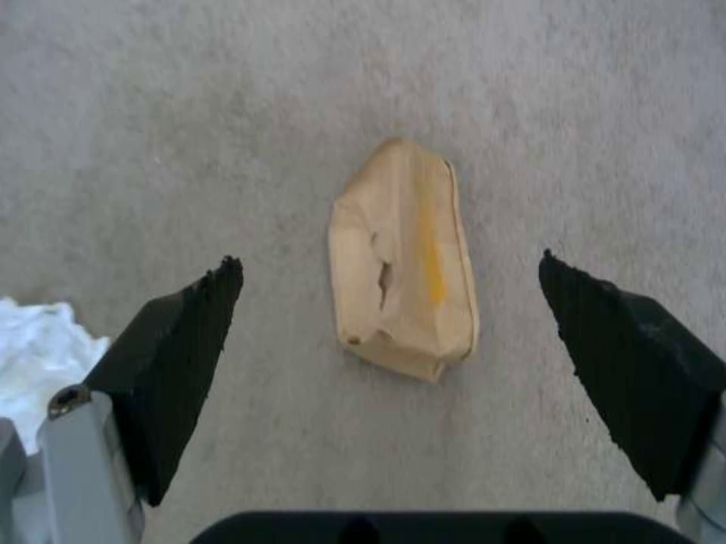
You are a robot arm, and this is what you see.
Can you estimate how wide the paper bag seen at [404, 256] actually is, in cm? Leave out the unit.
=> 12.6
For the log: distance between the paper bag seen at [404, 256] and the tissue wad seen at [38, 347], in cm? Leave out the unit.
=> 30.3
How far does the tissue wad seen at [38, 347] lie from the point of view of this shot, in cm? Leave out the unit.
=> 29.5
